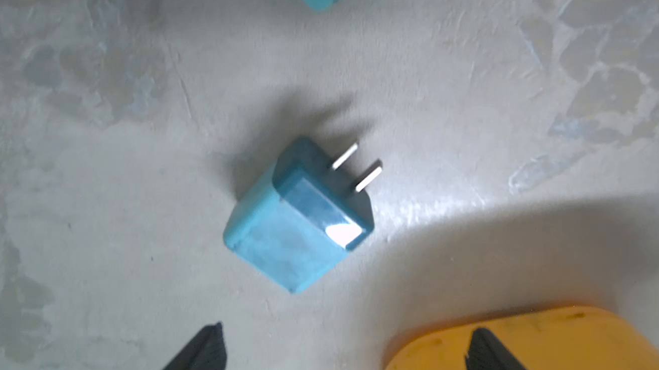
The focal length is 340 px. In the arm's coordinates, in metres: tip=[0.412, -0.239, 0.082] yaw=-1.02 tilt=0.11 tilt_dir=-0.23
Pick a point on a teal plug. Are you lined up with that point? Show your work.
Teal plug: at (300, 220)
Spot straight below the gripper: (347, 265)
Offset right in the picture ~ -0.017 m
Offset up in the picture ~ 0.019 m
Picture right, in the arm's axes = (cos(yaw), sin(yaw)) = (cos(-1.02), sin(-1.02)) = (0.523, -0.852)
Picture up, in the arm's axes = (-sin(yaw), cos(yaw)) = (0.852, 0.523)
Move = offset right * picture right + offset up * picture up = -0.017 * (0.523, -0.852) + 0.019 * (0.852, 0.523) = (0.007, 0.024) m
New position = tip + move = (0.412, -0.239) + (0.007, 0.024) = (0.419, -0.215) m
Length of the move = sqrt(0.007**2 + 0.024**2) = 0.025 m
Lined up (within 0.02 m)? 0.025 >= 0.02, so no
